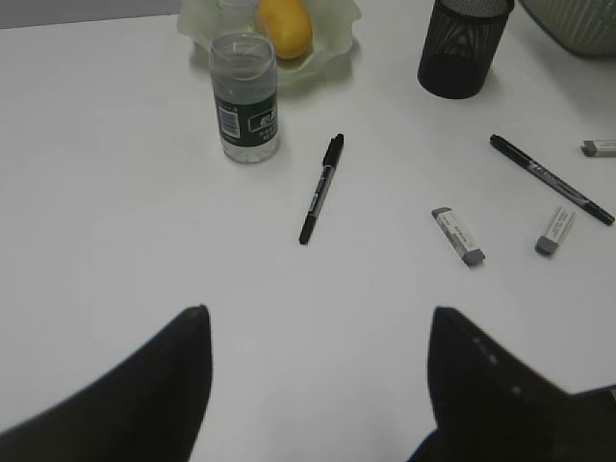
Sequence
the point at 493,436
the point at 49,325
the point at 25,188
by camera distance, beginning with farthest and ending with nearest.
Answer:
the point at 25,188 > the point at 49,325 > the point at 493,436

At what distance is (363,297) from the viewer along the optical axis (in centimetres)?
38.9

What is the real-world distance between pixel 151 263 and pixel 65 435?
1.155ft

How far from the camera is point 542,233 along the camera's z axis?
1.421 feet

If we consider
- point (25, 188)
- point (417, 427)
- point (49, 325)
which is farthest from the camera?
point (25, 188)

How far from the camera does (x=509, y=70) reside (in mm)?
587

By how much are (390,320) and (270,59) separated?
240 millimetres

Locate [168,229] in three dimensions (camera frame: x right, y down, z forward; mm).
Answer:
(-125, 13, 426)

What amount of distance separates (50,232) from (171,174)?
0.117 m

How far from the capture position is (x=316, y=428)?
0.327 meters

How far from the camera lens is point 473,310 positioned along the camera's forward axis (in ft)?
1.265

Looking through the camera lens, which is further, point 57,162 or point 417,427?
point 57,162

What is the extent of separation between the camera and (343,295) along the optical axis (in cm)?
39.0

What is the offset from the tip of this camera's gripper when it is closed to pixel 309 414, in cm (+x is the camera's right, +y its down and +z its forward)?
(-0.2, 10.8, 21.2)

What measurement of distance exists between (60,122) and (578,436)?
55.1 cm

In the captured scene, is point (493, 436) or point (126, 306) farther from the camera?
point (126, 306)

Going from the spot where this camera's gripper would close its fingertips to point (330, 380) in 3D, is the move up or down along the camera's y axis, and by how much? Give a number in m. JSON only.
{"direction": "down", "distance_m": 0.089}

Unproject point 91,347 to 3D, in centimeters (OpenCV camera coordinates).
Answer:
(-16.2, 10.0, 35.8)

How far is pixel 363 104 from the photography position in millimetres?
541

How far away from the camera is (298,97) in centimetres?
54.4

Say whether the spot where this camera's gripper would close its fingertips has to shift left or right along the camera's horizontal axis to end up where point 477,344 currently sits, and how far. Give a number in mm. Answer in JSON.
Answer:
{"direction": "right", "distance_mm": 32}

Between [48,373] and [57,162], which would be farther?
[57,162]

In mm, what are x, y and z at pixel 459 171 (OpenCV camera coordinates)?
(153, -44, 480)

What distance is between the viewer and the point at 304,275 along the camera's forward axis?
0.401 meters

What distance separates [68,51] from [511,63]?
0.548 meters

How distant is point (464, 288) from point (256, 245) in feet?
0.594

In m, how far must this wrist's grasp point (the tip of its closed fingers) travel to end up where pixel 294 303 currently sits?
0.268
